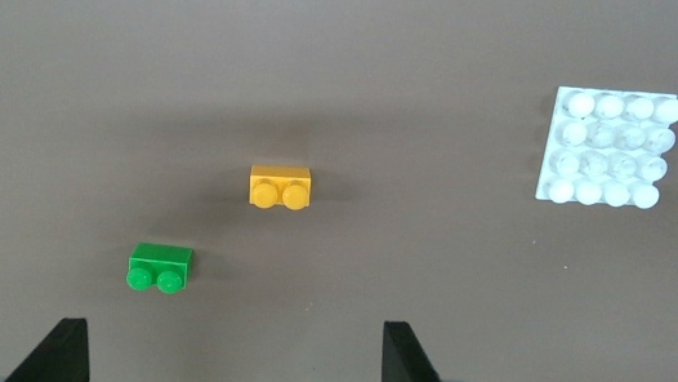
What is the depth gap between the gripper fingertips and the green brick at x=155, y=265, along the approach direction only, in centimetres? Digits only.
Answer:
36.4
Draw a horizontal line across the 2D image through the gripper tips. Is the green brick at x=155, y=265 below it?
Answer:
no
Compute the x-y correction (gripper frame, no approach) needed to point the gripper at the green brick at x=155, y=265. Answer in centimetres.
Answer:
11.3 to the left and 10.2 down
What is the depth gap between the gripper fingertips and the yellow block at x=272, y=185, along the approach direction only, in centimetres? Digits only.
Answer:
34.3
